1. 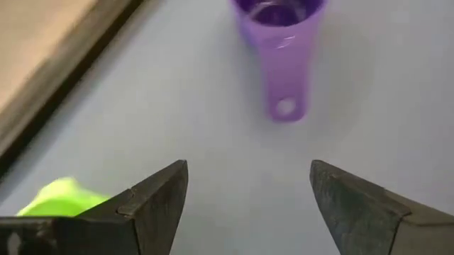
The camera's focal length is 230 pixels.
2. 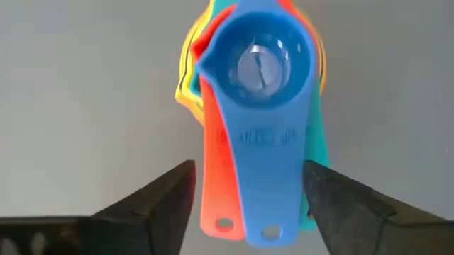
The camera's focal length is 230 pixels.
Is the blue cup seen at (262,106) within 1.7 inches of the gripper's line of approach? yep
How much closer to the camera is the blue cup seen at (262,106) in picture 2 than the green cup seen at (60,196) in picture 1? 1.6 inches
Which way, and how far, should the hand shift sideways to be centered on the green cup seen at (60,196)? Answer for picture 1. left 4.8 inches
